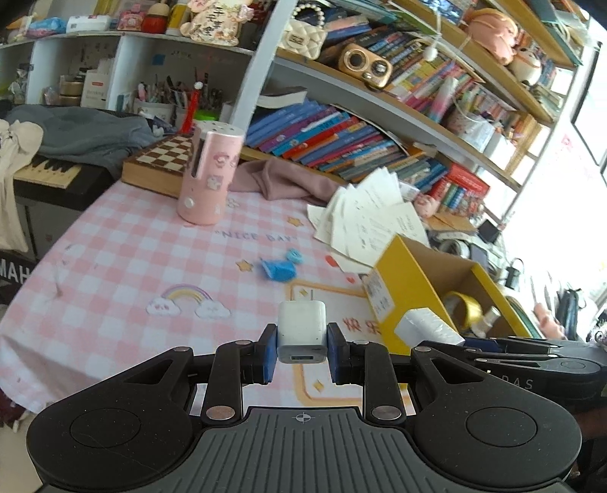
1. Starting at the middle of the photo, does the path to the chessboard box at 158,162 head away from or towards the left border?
Towards
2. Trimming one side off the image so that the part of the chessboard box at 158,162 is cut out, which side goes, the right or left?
Left
